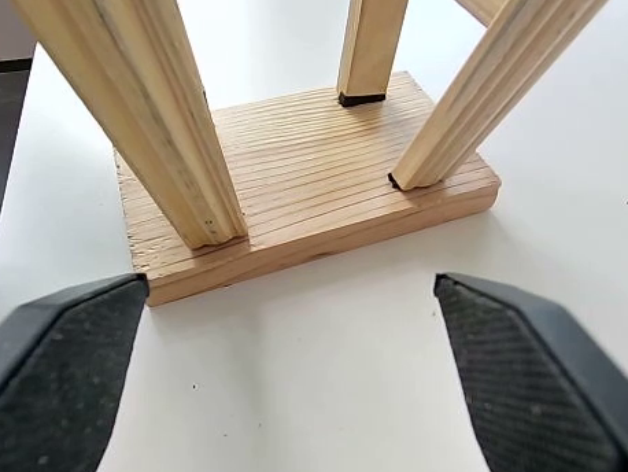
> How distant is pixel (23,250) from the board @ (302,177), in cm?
About 17.6 centimetres.
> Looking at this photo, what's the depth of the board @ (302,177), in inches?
Its depth is about 10.2 inches.
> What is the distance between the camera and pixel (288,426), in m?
0.193 metres.
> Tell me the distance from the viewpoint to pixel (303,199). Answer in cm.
It's roughly 24.7 centimetres from the lens.
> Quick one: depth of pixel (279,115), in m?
It's 0.292 metres away.
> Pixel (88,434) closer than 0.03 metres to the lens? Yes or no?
no
